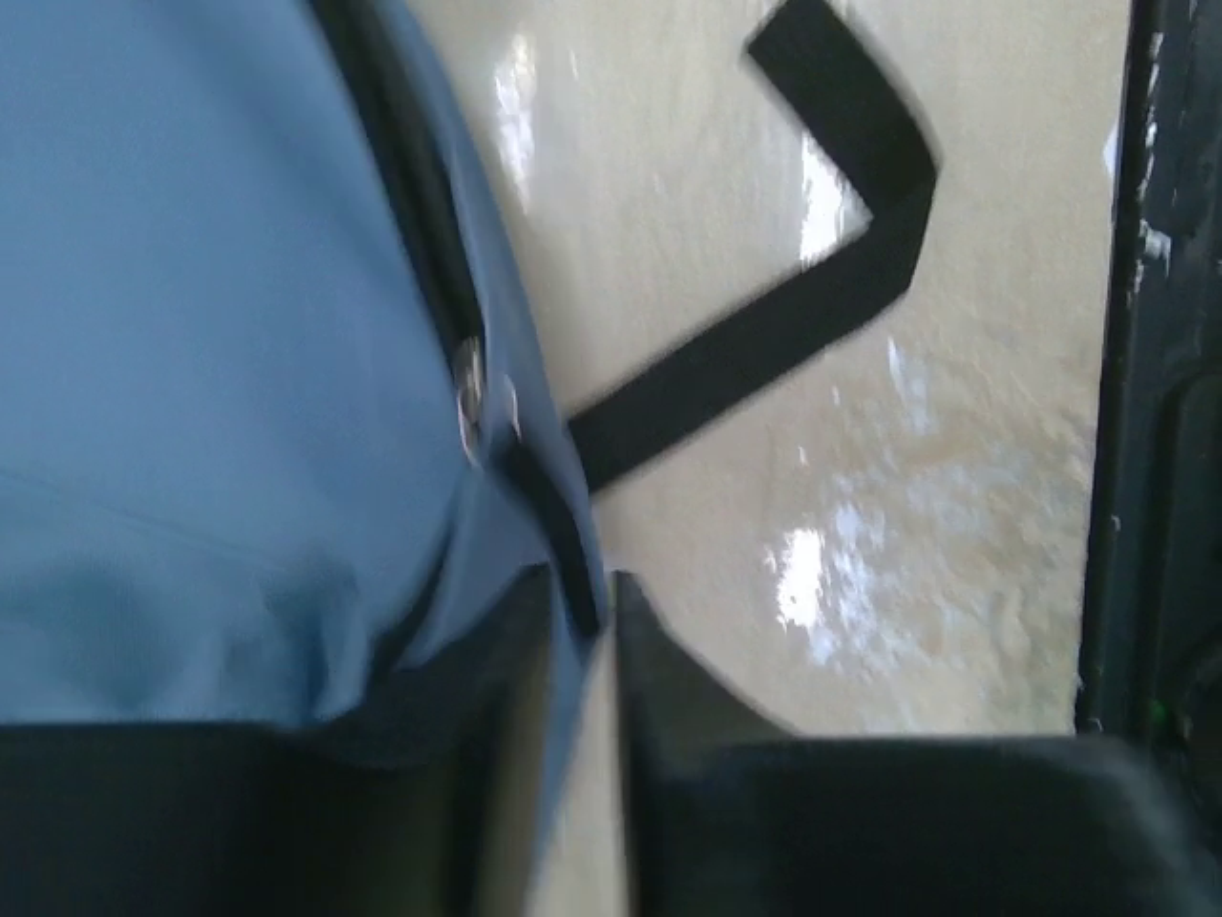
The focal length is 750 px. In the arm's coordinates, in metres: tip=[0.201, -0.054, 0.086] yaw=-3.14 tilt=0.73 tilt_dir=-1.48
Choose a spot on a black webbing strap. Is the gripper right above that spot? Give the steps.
Black webbing strap: pixel (808, 52)
Where the gripper would land: (611, 516)
Offset right in the image ≈ 0.054 m
Offset up in the image ≈ 0.134 m
Image right, in the arm's axes = (cos(yaw), sin(yaw)) = (cos(-3.14), sin(-3.14)) = (-1.000, -0.002)
Image up, in the arm's axes = (-sin(yaw), cos(yaw)) = (0.002, -1.000)
Move = offset right × image right + offset up × image up = 0.054 × (-1.000, -0.002) + 0.134 × (0.002, -1.000) = (-0.054, -0.134) m
Goal = tip + move = (0.201, -0.054) + (-0.054, -0.134) = (0.147, -0.188) m
Distance to move = √((-0.054)² + (-0.134)²) = 0.144 m
Lined up (within 0.02 m)? 0.144 ≥ 0.02, so no
